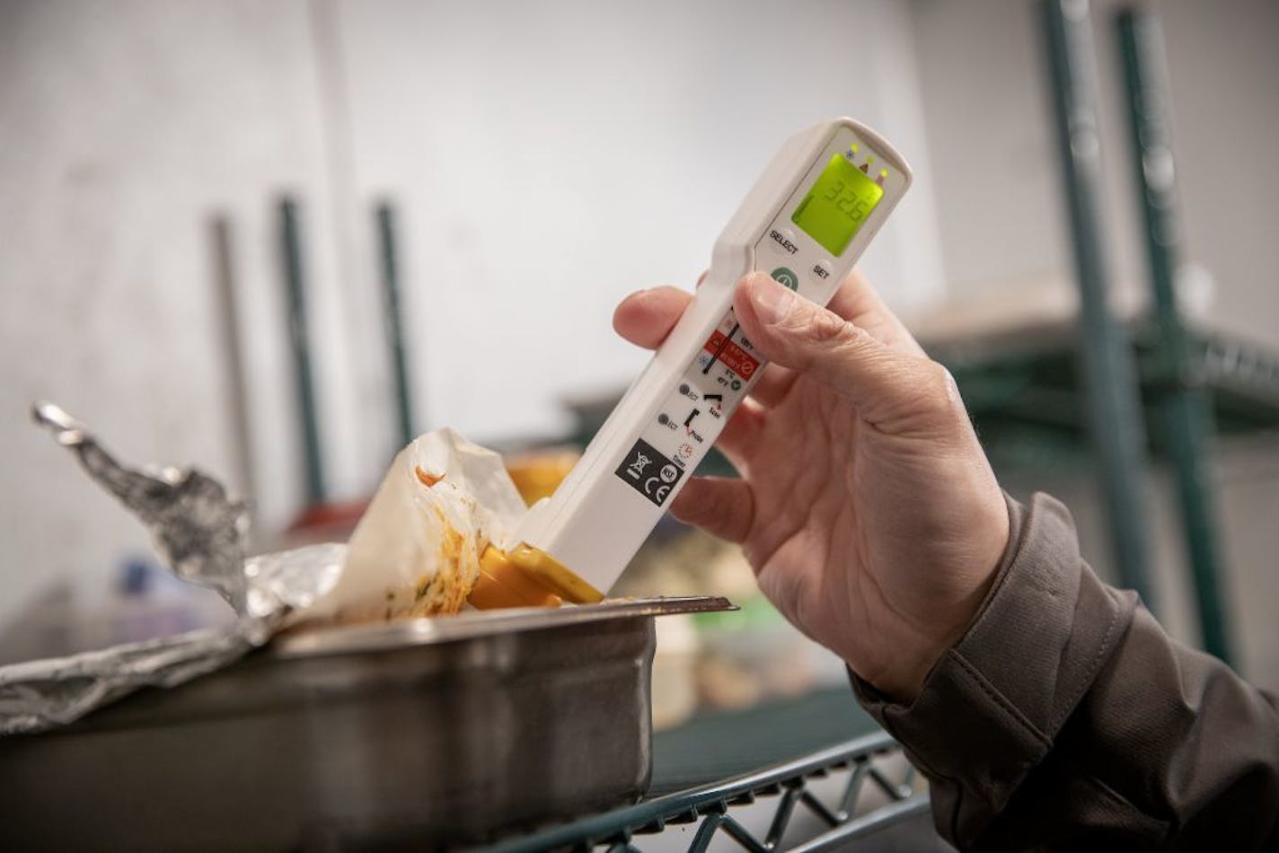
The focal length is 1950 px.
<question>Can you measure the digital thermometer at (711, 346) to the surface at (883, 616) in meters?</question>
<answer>0.132 metres</answer>
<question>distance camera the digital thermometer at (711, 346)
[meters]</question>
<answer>0.606 metres</answer>
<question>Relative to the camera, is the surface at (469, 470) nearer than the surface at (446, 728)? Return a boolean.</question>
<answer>False</answer>
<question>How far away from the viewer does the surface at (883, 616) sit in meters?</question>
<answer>0.678 metres</answer>
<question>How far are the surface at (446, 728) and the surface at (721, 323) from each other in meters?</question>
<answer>0.191 metres</answer>
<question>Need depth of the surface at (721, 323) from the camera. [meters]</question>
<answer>0.610 metres</answer>
